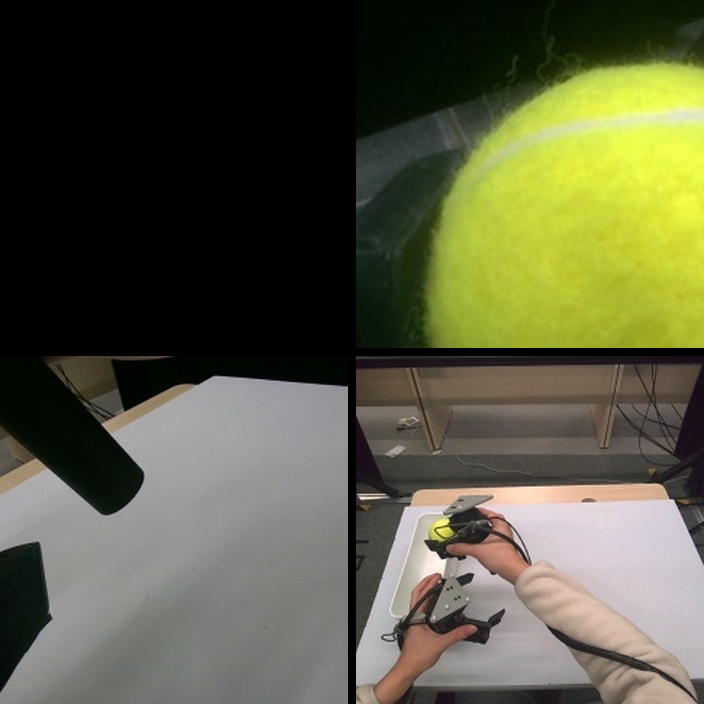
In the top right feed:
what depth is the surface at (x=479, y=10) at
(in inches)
~42.3 in.
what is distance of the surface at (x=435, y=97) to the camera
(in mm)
~1189 mm.
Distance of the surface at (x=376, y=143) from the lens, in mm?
~1381 mm.
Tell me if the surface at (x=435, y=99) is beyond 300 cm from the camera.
No.
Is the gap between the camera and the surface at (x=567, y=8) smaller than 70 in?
Yes.
